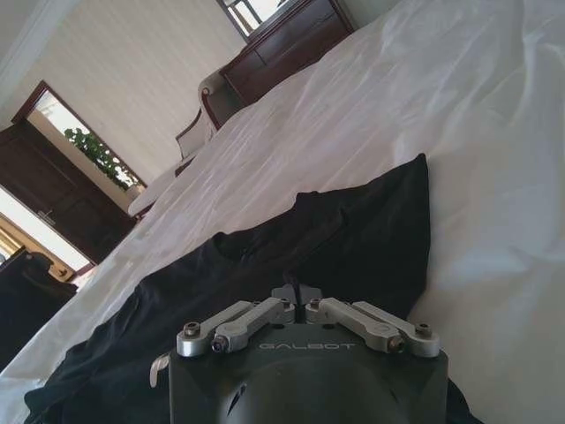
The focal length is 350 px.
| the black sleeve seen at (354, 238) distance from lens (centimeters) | 33.6 |
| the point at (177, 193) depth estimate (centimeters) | 110.7 |
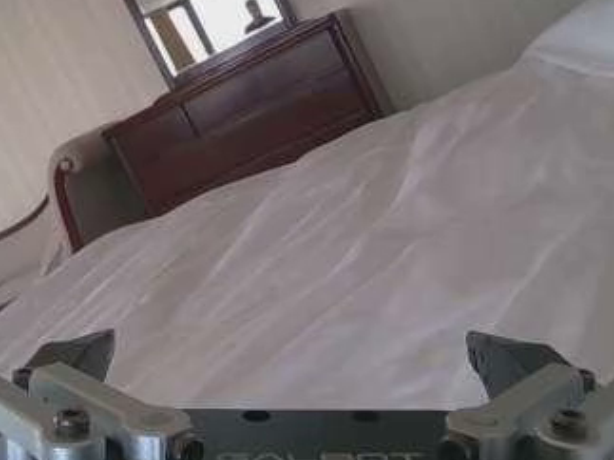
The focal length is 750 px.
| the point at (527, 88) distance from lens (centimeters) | 112.3 |
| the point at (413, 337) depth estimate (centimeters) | 54.7 |
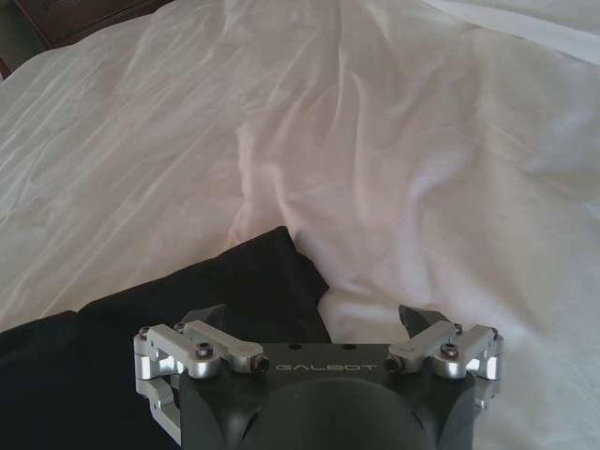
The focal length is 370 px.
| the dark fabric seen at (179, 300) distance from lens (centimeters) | 32.0 |
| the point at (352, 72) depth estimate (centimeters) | 50.0 |
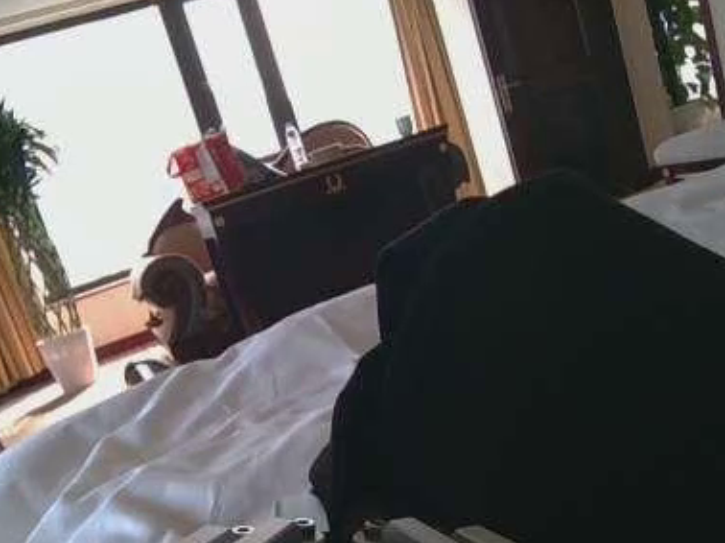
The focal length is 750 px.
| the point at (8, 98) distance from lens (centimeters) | 455.5 |
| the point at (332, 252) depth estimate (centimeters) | 342.5 |
